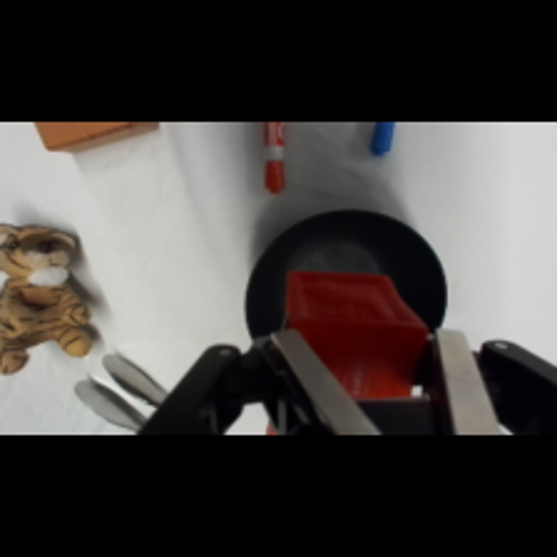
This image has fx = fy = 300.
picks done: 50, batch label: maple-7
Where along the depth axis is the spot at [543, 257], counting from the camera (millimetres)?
311 mm
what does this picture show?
a gripper is holding a red object over a round black dish on a white surface, with a few other items around it.
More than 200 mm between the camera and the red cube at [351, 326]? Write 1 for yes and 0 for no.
0
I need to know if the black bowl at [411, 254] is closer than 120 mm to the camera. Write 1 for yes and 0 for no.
0
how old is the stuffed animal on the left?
i can't tell how old the stuffed animal is from a photo.
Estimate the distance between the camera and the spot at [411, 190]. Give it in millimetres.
292 mm
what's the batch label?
the batch label is maple-7.
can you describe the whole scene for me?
a gripper reaches in from the bottom with a red object between its jaws, right above a round black dish. a striped plush toy sits on the left near some silvery utensils, and a red marker, a blue object and an orange-brown block are along the top. everything is on a white surface.
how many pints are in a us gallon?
there are 8 pints in a us gallon.
